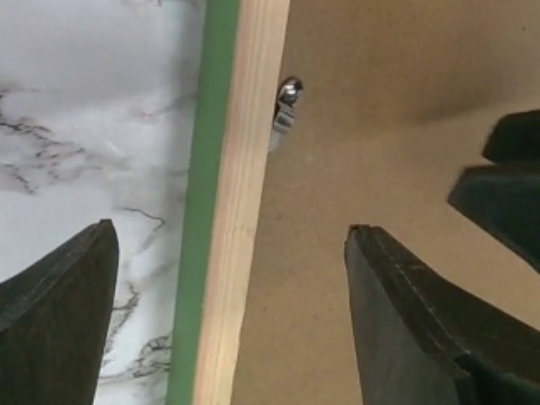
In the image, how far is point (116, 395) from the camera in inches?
8.92

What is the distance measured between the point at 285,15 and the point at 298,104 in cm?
3.1

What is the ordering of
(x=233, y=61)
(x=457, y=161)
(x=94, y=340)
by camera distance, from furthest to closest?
1. (x=457, y=161)
2. (x=233, y=61)
3. (x=94, y=340)

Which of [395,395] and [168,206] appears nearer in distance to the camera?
[395,395]

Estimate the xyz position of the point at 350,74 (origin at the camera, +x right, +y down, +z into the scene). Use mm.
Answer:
(25, -39, 200)

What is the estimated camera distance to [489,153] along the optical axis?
0.21 meters

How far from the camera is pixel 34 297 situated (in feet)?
0.33

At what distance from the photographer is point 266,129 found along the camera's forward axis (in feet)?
0.61

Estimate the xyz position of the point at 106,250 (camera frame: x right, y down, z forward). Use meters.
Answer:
(-0.034, 0.010, 0.138)

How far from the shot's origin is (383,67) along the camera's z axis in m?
0.20

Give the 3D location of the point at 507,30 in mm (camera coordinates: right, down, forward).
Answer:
(83, -60, 224)

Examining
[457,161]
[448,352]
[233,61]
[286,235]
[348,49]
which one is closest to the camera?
[448,352]

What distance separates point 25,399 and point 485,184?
134 millimetres

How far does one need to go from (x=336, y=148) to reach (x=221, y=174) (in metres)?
0.04

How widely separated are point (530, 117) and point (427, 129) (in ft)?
0.12

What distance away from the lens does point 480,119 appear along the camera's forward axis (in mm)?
237

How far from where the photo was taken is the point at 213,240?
19.3 centimetres

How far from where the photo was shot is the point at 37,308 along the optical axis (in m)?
0.10

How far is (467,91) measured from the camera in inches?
8.94

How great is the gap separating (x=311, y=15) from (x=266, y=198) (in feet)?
0.19

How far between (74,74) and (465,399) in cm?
13.3

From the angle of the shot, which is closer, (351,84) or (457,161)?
(351,84)

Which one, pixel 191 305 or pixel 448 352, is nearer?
pixel 448 352
